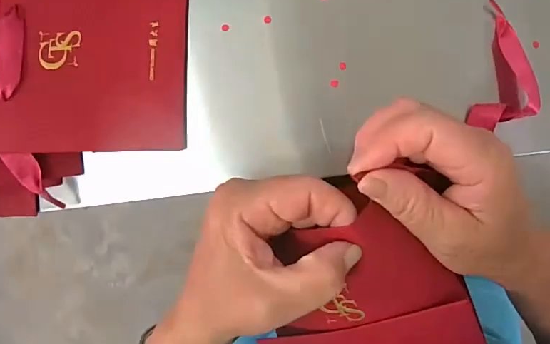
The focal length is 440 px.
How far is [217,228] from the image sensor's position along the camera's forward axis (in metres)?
0.206

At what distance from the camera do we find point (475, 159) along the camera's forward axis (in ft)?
0.615

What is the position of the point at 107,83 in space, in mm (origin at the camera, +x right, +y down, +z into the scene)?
(-113, -59, 276)

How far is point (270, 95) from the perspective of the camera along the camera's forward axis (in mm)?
290

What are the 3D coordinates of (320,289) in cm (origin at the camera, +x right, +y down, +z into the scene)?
(2.0, 5.1, 18.7)

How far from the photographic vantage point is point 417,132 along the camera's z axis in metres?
0.190

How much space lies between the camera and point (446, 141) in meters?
0.188

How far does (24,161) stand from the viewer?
0.892ft

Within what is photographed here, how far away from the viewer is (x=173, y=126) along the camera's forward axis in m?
0.290

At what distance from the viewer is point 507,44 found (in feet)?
0.881

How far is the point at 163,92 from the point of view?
0.286 meters
